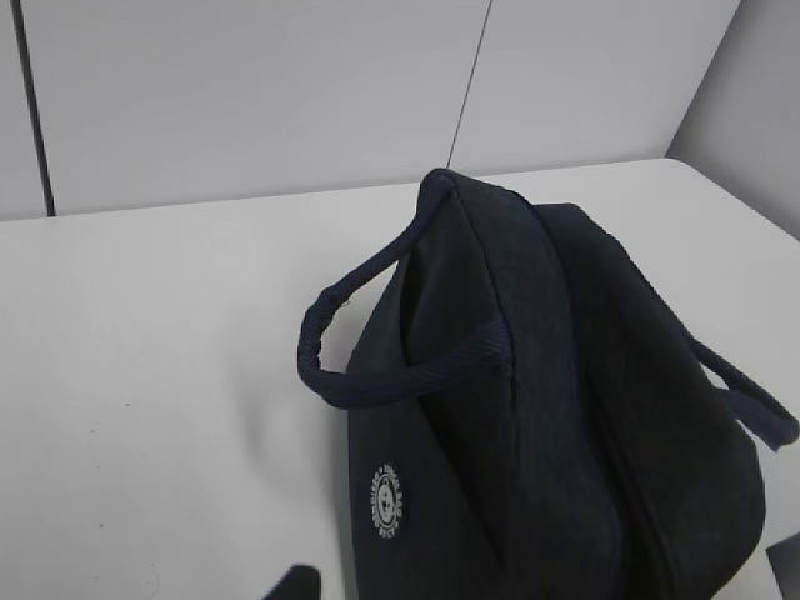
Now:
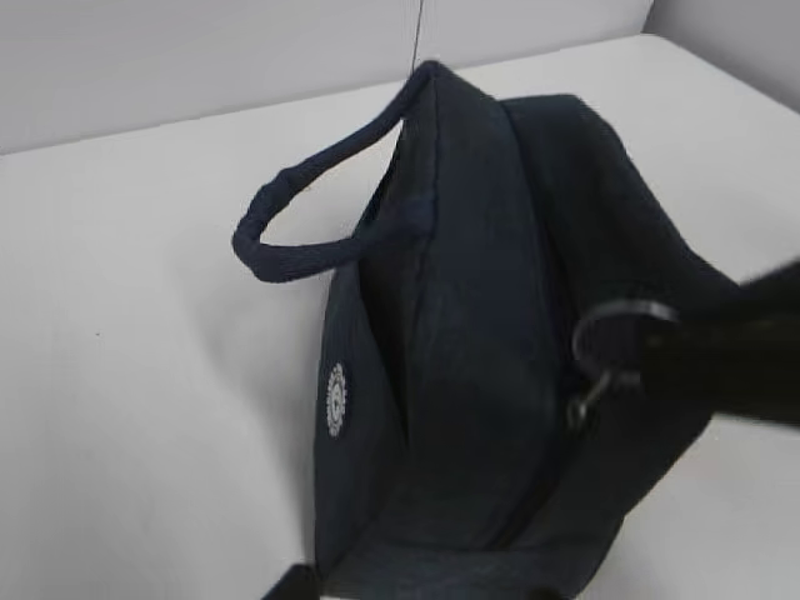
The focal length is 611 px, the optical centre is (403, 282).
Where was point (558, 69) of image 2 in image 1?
[583, 183]
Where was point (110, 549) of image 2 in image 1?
out of view
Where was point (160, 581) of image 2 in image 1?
out of view
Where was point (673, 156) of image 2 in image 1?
[689, 277]
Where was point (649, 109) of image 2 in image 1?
[668, 229]
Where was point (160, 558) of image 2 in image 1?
out of view
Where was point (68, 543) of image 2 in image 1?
out of view
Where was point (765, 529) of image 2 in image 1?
out of view
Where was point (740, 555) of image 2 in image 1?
out of view
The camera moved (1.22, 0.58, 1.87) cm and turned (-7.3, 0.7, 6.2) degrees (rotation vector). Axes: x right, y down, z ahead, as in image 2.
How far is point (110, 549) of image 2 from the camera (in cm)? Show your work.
In image 1: out of view, so can't triangulate
Estimated depth ≈ 30.3 cm
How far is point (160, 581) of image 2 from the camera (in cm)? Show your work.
In image 1: out of view, so can't triangulate
Estimated depth ≈ 29.5 cm
